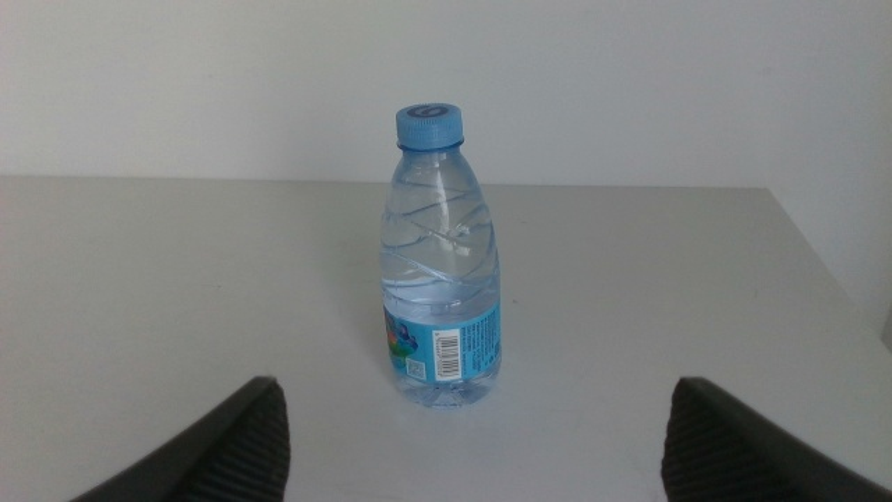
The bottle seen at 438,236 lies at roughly 31.4 centimetres from the camera.
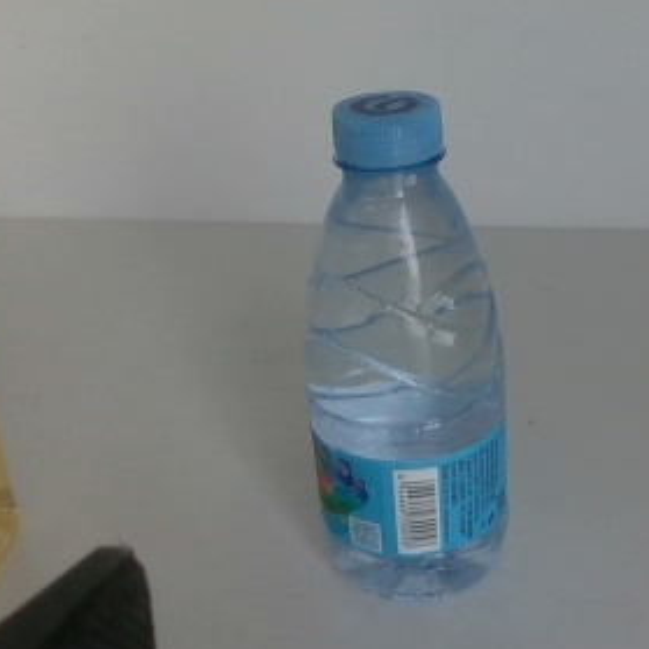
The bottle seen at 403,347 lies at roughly 31.5 centimetres from the camera.
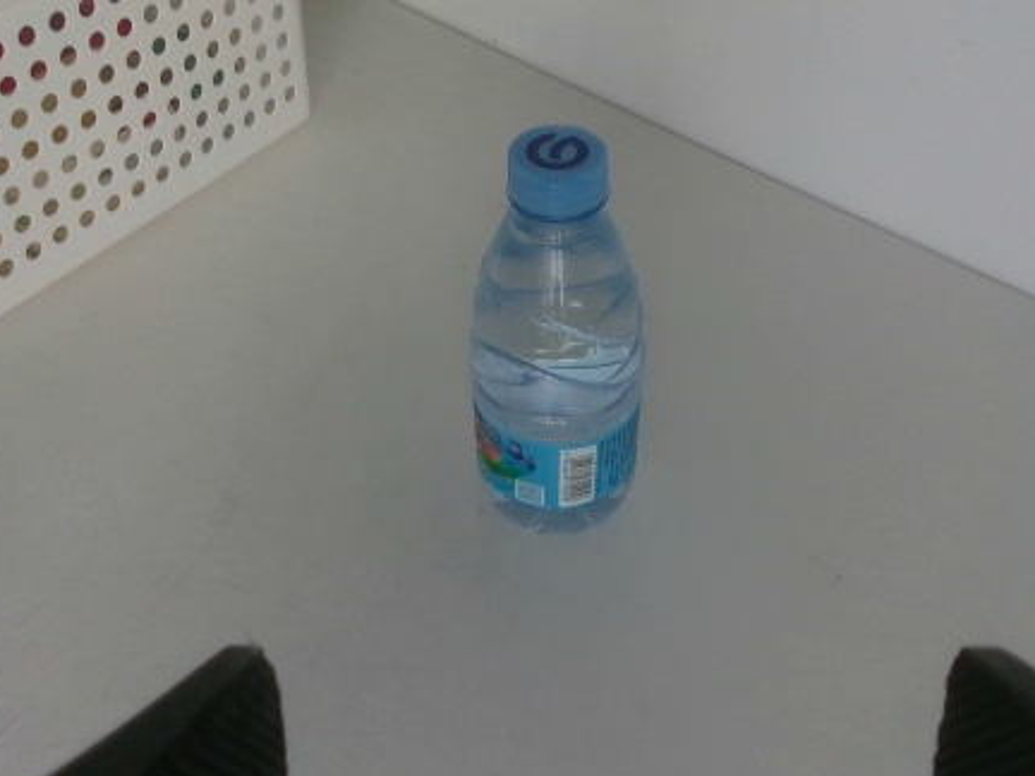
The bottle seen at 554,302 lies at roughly 35.5 centimetres from the camera.
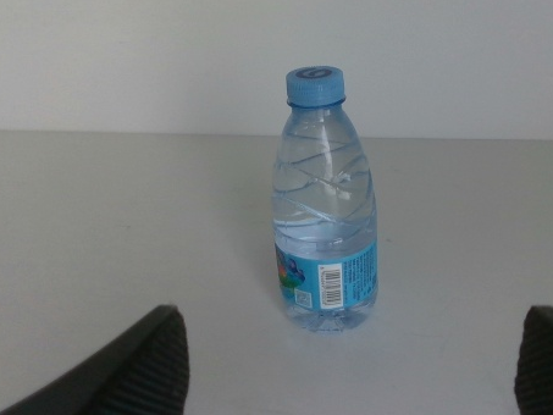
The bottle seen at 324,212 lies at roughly 31.8 centimetres from the camera.
